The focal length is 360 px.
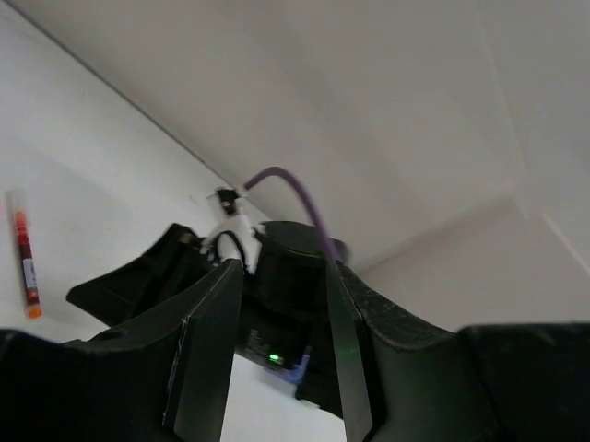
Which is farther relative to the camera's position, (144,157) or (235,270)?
(144,157)

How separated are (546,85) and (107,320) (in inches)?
33.47

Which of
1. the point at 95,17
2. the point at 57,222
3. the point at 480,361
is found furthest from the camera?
the point at 95,17

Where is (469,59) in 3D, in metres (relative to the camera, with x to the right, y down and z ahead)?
(0.315, -0.306, 0.654)

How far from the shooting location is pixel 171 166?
0.64 m

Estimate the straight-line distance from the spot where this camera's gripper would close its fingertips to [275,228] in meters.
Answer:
0.13

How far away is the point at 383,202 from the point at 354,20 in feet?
1.45

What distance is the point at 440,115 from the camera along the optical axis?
0.74 metres

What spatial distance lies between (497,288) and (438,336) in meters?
0.93

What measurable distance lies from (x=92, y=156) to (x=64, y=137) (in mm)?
40

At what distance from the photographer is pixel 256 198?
0.86 m

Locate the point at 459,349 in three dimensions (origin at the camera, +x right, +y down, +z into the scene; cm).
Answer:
(1.6, 1.2, 3.6)

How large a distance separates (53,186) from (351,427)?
0.45m

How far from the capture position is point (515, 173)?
88.1 cm

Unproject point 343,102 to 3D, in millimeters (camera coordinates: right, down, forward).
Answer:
(89, -239, 695)

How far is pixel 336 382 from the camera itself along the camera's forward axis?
0.846 feet

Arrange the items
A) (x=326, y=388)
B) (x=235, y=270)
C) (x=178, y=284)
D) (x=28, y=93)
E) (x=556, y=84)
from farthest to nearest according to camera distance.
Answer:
(x=556, y=84) > (x=28, y=93) > (x=178, y=284) > (x=326, y=388) > (x=235, y=270)

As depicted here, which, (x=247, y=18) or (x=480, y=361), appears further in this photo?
(x=247, y=18)

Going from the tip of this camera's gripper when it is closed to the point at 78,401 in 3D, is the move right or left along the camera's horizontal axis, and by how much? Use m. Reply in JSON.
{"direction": "left", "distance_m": 0.022}

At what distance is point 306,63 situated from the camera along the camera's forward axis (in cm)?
63.2

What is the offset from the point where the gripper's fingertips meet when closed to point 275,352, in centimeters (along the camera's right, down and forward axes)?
(-1.1, 8.0, 12.6)

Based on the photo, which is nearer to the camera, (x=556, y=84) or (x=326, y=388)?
(x=326, y=388)

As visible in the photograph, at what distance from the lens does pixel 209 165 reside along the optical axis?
0.78 meters

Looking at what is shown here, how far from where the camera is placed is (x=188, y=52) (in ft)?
1.97

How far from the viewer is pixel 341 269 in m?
0.12

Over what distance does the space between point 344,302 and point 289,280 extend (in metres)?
0.16

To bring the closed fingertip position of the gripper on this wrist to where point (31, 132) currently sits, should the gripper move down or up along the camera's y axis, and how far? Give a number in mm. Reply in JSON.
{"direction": "up", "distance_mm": 130}
